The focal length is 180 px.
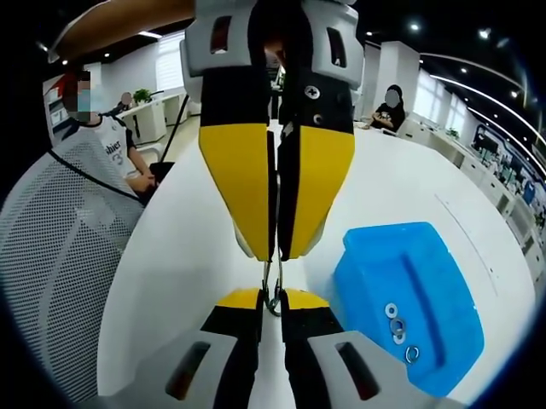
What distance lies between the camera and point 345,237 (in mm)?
132

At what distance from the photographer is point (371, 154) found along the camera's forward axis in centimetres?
41.5

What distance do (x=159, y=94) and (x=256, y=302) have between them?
16.142ft

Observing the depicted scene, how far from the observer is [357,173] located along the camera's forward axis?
1.065 ft

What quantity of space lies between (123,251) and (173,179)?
0.495 feet

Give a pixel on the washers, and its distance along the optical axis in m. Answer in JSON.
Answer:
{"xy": [397, 324], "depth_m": 0.111}

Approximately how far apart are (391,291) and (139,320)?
24.2 cm

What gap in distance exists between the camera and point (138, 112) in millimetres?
2202

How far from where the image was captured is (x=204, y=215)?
8.42 inches

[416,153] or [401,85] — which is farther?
[401,85]

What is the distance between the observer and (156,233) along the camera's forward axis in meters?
0.182

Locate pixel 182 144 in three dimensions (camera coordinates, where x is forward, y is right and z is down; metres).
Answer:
(2.384, -1.409, -0.983)

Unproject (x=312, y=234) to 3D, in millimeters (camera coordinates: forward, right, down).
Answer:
(62, 13, 9)

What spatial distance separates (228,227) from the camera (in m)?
0.201

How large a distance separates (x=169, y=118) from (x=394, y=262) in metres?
4.439

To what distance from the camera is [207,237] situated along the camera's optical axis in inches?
7.39

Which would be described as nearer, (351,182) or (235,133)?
(235,133)

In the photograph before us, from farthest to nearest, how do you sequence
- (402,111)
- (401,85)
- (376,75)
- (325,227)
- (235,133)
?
(376,75) → (401,85) → (402,111) → (325,227) → (235,133)
